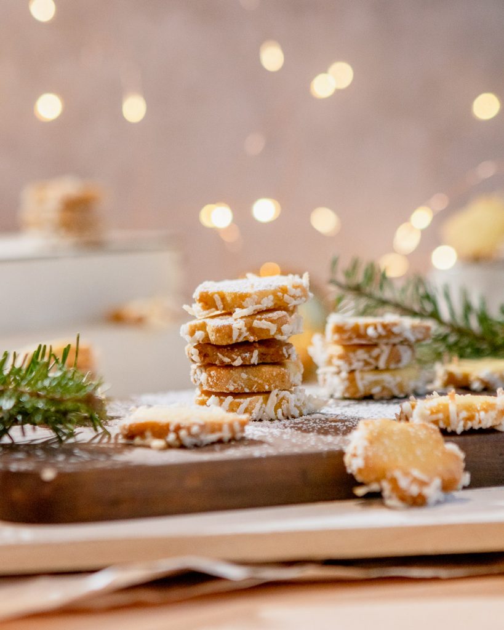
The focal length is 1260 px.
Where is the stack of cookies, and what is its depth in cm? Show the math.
Location: (249, 346)
Edges: (238, 280), (261, 419)
Span in pixels = sqrt((261 - 238)**2 + (419 - 280)**2) = 141 px
True span ~ 5.6 cm
Distance from the camera = focal length * true span / span in pixels = 1260 * 5.6 / 141 = 50.0 cm
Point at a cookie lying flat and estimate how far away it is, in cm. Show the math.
Location: (264, 403)
Edges: (196, 400), (322, 405)
Span in pixels = sqrt((322 - 196)**2 + (405 - 400)**2) = 126 px
True span ~ 5.0 cm
Distance from the camera = focal length * true span / span in pixels = 1260 * 5.0 / 126 = 50.0 cm
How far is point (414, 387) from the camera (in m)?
0.555
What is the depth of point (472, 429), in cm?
47.6
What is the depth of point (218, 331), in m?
0.491
